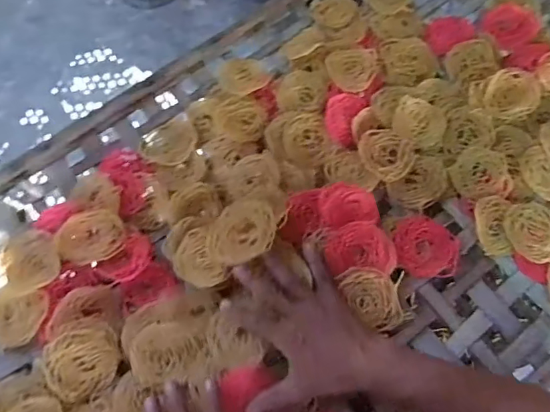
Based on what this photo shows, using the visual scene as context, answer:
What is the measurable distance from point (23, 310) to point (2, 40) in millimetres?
1558

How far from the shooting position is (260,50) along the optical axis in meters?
0.675

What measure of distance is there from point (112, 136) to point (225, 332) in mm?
300

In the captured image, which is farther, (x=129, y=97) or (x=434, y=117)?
(x=129, y=97)

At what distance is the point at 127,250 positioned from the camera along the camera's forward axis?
58.1 centimetres

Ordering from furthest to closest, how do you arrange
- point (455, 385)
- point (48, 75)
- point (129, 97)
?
point (48, 75), point (129, 97), point (455, 385)

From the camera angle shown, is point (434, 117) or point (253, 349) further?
point (434, 117)

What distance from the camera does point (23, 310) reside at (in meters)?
0.577

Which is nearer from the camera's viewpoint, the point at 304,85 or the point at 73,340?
the point at 73,340

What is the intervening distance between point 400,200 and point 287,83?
216 mm

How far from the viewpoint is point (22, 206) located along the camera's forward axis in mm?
639

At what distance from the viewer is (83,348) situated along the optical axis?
1.778 feet

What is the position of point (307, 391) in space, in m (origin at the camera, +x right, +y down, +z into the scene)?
(0.033, 0.180, 0.473)

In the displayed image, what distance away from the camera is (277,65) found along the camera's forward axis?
0.662 metres

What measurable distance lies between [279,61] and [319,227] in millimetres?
244

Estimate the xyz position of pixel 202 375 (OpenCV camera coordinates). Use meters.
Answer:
(-0.072, 0.176, 0.522)

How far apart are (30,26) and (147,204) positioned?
5.056 ft

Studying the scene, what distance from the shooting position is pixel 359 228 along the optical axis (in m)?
0.550

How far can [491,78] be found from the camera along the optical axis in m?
0.578

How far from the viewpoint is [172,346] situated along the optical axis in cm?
53.6

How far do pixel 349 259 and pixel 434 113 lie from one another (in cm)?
21.5

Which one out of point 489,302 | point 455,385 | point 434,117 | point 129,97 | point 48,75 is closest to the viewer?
point 455,385

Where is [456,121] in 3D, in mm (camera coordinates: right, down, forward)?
(230, -107, 586)
